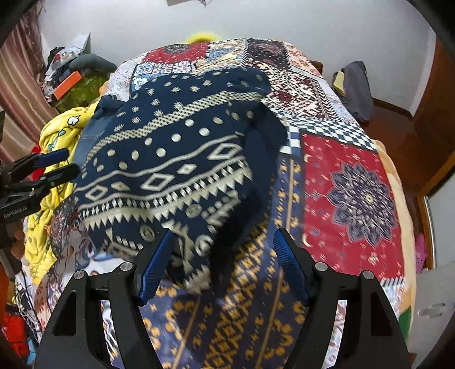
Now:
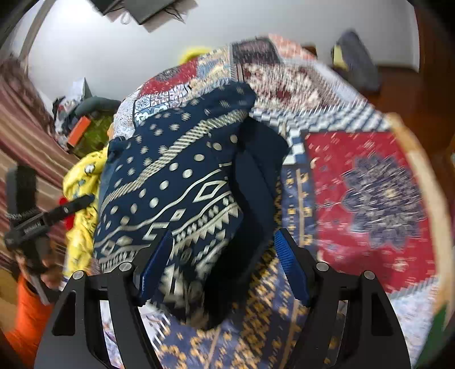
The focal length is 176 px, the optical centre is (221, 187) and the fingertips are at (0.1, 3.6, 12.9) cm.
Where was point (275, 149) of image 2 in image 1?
[278, 136]
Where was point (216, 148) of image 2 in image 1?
[234, 117]
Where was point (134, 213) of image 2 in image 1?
[136, 160]
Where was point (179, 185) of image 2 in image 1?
[192, 142]
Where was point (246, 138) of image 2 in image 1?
[256, 118]
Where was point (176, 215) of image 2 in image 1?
[184, 169]
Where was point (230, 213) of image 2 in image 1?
[245, 175]
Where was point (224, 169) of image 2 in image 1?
[239, 137]
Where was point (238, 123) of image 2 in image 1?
[256, 102]
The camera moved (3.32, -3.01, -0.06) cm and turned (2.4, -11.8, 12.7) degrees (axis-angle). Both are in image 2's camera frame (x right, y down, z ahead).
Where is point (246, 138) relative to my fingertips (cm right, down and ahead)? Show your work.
Same point in image 1: (256, 118)
Lens distortion: small
Corrected for the turn = (256, 118) rotated by (-2.4, 11.8, -12.7) degrees = (278, 113)
Shift in x = 278 - 246 = 32 px
Pixels from centre = 278 - 221 = 57 px
Depth = (focal length · move right - pixels from centre · move ahead) / shift = (176 · 3.32 - 57 · (-0.06)) / 32 = (584.32 - (-3.42)) / 32 = 587.74 / 32 = 18.4 cm
Right of the camera ≈ 2.7 cm
Down from the camera ≈ -5.3 cm
From the fingertips = (right, down, depth) - fingertips = (2.7, -5.3, 18.4) - (0.1, 3.6, 12.9) = (2.6, -8.9, 5.5) cm
Would the fingertips close on that exact spot? no
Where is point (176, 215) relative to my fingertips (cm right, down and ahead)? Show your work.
Same point in image 1: (184, 169)
Lens distortion: small
Corrected for the turn = (184, 169) rotated by (-2.4, 11.8, -12.7) degrees = (218, 181)
Shift in x = 218 - 176 = 42 px
Pixels from centre = 218 - 221 = -3 px
Depth = (focal length · move right - pixels from centre · move ahead) / shift = (176 · 3.32 - (-3) · (-0.06)) / 42 = (584.32 - 0.18) / 42 = 584.14 / 42 = 13.9 cm
Right of the camera = (x - centre x) · depth / focal length = (176 - 221) · 13.9 / 176 = -3.6 cm
Down from the camera = (y - centre y) · depth / focal length = (215 - 187) · 13.9 / 176 = 2.2 cm
From the fingertips = (right, down, depth) - fingertips = (-3.6, 2.2, 13.9) - (0.1, 3.6, 12.9) = (-3.7, -1.4, 1.0) cm
Would the fingertips close on that exact spot? maybe
